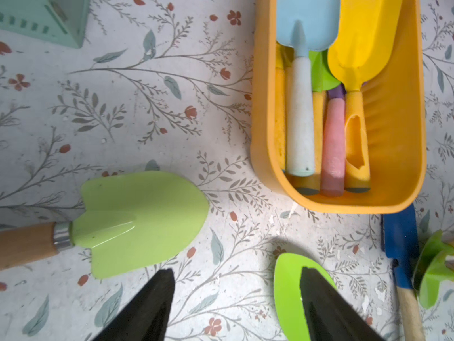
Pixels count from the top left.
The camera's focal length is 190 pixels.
Query: Tell me whether the wooden handle seen at (35, 236) sits left of the fingers. (Y/N)
Result: Y
Query: Gripper needs to go left or right to reach the pale blue shovel seen at (307, 19)?
Result: right
Query: left/right distance from the fingertips to the yellow shovel seen at (358, 53)
Answer in inches. Round it. Leave out the unit. Count right as positive.
Result: +6
Query: The pale blue shovel seen at (307, 19): how far in front of the fingers, along the direction the hand points in inches? Round it. Leave out the unit.
Result: 7
Query: How far to go forward till I'm level with the yellow shovel seen at (358, 53) in inches? Round it. Leave out the unit.
Result: 7
